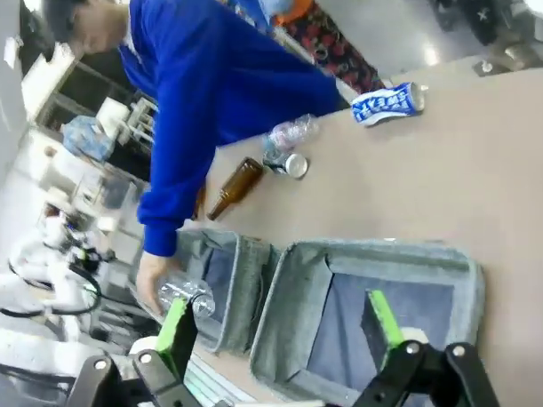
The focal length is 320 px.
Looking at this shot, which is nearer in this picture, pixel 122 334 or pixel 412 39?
pixel 412 39

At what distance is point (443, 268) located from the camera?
34.8cm

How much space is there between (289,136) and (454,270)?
18.22 inches

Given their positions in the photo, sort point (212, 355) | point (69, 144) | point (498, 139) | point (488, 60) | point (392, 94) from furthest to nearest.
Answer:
point (69, 144), point (488, 60), point (212, 355), point (392, 94), point (498, 139)

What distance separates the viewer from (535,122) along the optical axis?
1.056 feet

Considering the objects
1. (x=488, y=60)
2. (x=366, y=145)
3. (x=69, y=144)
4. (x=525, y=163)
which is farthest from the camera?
(x=69, y=144)

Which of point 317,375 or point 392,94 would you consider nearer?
point 317,375

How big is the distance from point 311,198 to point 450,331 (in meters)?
0.364

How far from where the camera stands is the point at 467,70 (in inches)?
54.84

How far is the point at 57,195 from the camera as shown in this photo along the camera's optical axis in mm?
5064

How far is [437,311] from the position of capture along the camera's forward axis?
340 millimetres

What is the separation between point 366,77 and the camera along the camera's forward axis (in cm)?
136.8

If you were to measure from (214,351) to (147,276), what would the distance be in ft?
0.666

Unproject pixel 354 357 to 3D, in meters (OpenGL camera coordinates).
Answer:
(0.114, -0.212, -0.398)

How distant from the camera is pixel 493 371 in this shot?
0.259m

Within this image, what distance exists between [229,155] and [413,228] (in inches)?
26.10

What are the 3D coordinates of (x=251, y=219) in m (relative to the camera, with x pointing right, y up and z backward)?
(-0.045, -0.036, -0.734)

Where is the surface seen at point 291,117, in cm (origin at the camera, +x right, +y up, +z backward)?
(5.4, 23.7, -86.4)

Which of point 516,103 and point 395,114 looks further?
point 395,114

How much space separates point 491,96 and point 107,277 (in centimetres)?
260.1

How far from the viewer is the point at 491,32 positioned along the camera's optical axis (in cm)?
100.0

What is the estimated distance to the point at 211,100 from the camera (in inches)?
22.69

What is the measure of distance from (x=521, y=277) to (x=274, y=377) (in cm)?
36.5
